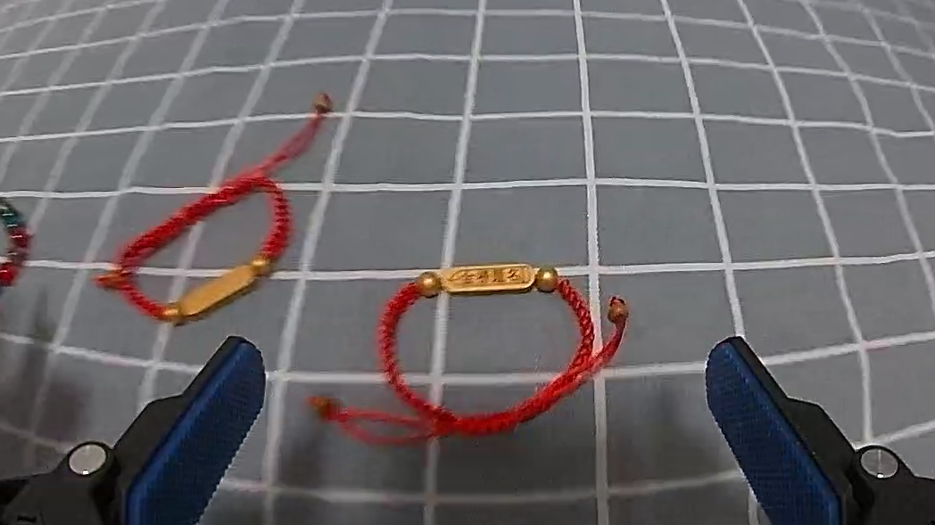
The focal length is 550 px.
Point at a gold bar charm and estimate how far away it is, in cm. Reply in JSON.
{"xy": [474, 278], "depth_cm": 17.5}
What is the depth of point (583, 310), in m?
0.170
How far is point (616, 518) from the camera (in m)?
0.136
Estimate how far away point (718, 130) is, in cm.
22.2
